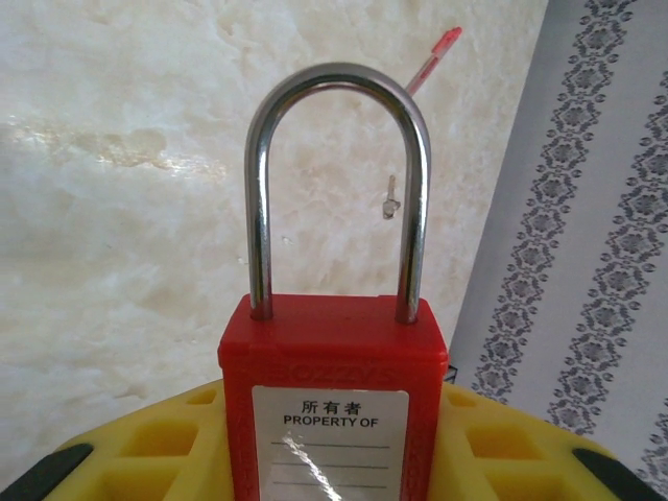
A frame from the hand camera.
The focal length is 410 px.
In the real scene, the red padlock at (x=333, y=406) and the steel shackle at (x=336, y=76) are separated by 6 cm, point to point.
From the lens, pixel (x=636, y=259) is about 61 cm away.
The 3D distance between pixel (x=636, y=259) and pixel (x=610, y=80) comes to 28 cm.
